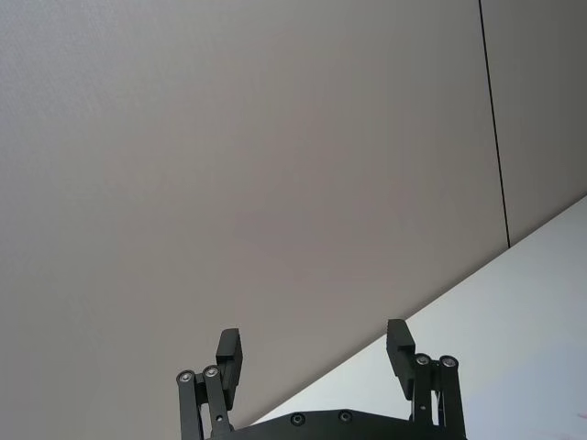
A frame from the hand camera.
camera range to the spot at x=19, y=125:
275 millimeters
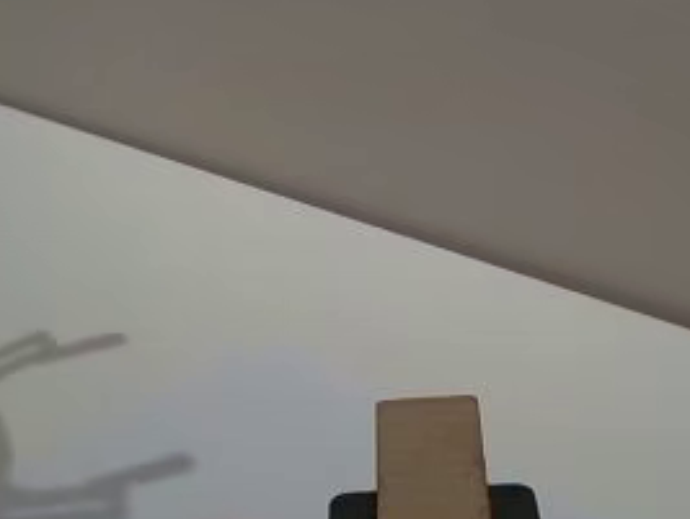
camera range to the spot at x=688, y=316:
456 millimeters
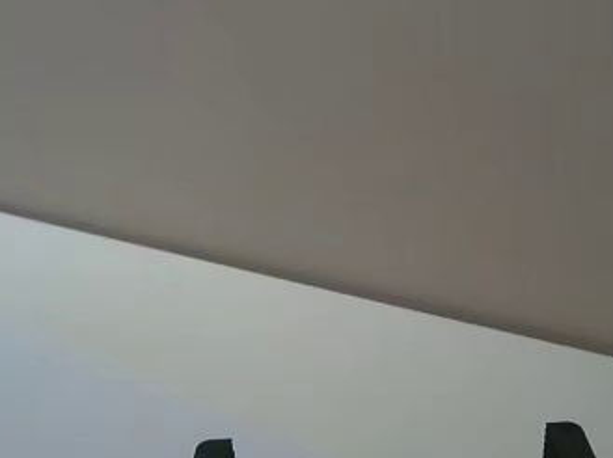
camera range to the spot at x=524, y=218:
444 millimeters
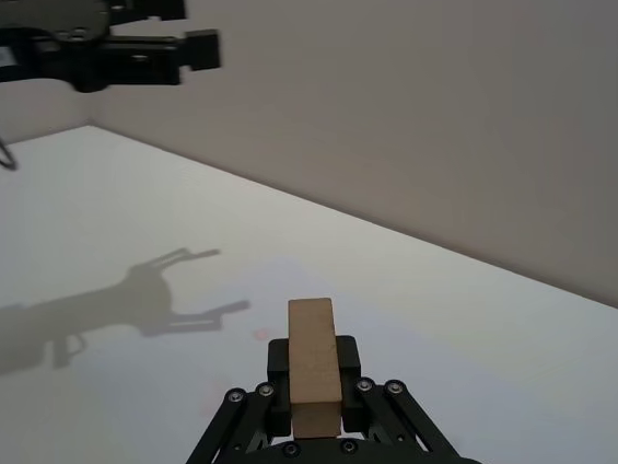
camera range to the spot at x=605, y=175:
351 millimeters
